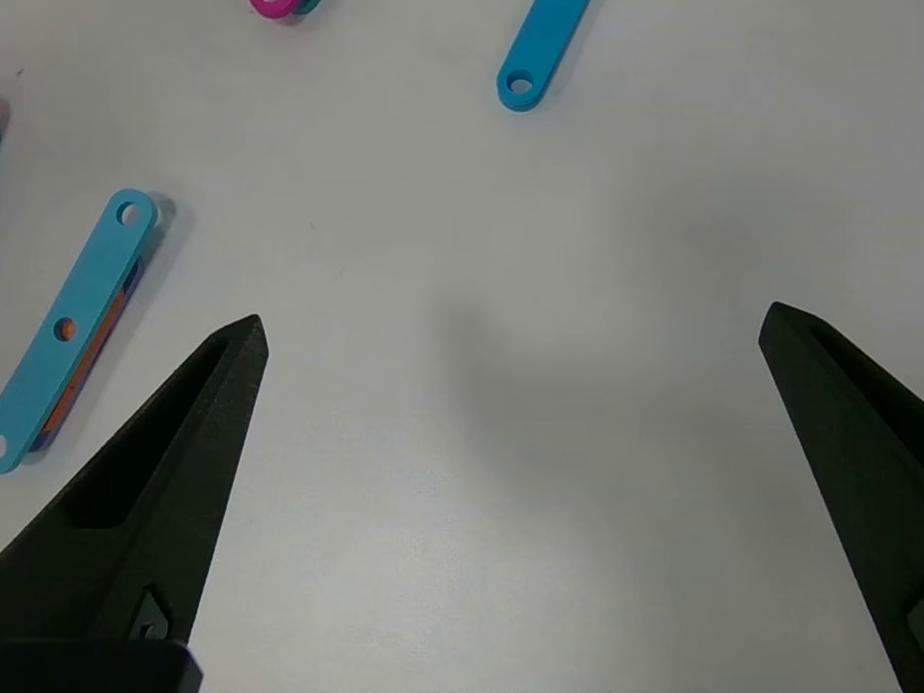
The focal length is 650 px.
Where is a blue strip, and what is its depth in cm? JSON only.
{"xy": [527, 63], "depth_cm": 23.8}
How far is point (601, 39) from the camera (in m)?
0.245
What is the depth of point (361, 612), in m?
0.224
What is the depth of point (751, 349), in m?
0.223
